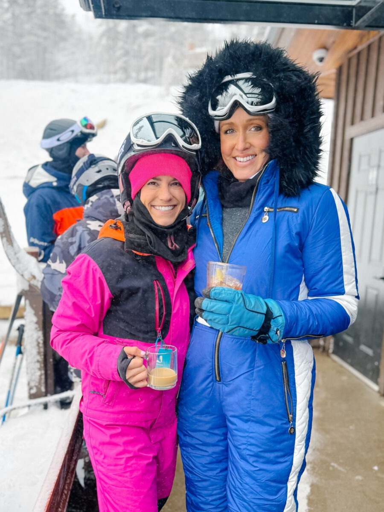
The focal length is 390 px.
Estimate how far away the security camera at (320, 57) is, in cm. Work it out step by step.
Endpoints: (320, 48), (320, 65)
True size ≈ 23.4 cm
Size in the image = 65 - 48 = 17 px
Depth = focal length * true size / size in the image = 390 * 23.4 / 17 = 536.8 cm
